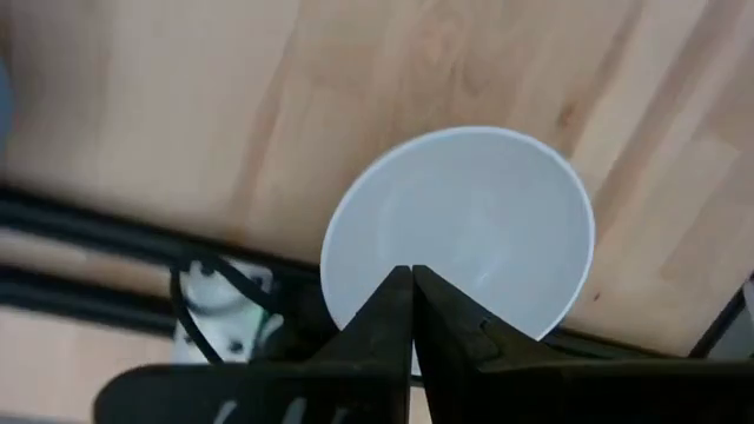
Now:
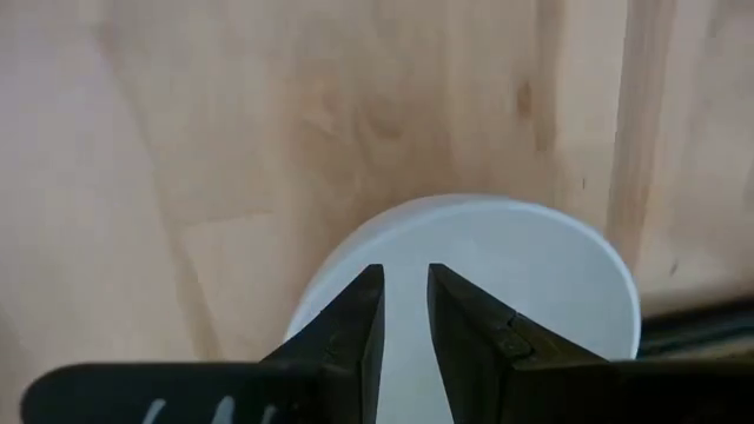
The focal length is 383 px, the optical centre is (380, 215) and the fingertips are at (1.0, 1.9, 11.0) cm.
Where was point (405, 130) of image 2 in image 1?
[483, 93]
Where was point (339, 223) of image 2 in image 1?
[401, 131]
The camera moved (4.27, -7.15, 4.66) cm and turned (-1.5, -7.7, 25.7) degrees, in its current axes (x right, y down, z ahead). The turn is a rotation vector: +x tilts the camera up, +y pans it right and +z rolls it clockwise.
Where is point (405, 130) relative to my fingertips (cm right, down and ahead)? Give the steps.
In image 1: (483, 93)
Lens distortion: small
Corrected for the turn = (483, 93) rotated by (1.5, 7.7, -25.7) degrees = (470, 32)
Parallax in y = 32 − 130 = -98 px
Pixels from centre = 32 − 215 = -183 px
Depth = (focal length × move down − pixels from centre × move ahead) ÷ parallax = (383 × (-7.15) − (-183) × 4.66) ÷ (-98) = (-2738.45 − (-852.78)) ÷ (-98) = -1885.67 ÷ (-98) = 19.2 cm
Right of the camera = (x − centre x) × depth ÷ focal length = (405 − 380) × 19.2 ÷ 383 = 1.3 cm
Down from the camera = (y − centre y) × depth ÷ focal length = (130 − 215) × 19.2 ÷ 383 = -4.3 cm
From the fingertips = (right, down, depth) − fingertips = (1.3, -4.3, 19.2) − (1.0, 1.9, 11.0) = (0.3, -6.2, 8.2) cm
Between the fingers? no
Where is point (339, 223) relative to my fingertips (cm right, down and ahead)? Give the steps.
In image 1: (401, 131)
Lens distortion: small
Corrected for the turn = (401, 131) rotated by (1.5, 7.7, -25.7) degrees = (410, 108)
Parallax in y = 108 − 223 = -115 px
Pixels from centre = 108 − 215 = -107 px
Depth = (focal length × move down − pixels from centre × move ahead) ÷ parallax = (383 × (-7.15) − (-107) × 4.66) ÷ (-115) = (-2738.45 − (-498.62)) ÷ (-115) = -2239.83 ÷ (-115) = 19.5 cm
Right of the camera = (x − centre x) × depth ÷ focal length = (339 − 380) × 19.5 ÷ 383 = -2.1 cm
Down from the camera = (y − centre y) × depth ÷ focal length = (223 − 215) × 19.5 ÷ 383 = 0.4 cm
From the fingertips = (right, down, depth) − fingertips = (-2.1, 0.4, 19.5) − (1.0, 1.9, 11.0) = (-3.1, -1.5, 8.5) cm
Between the fingers? no
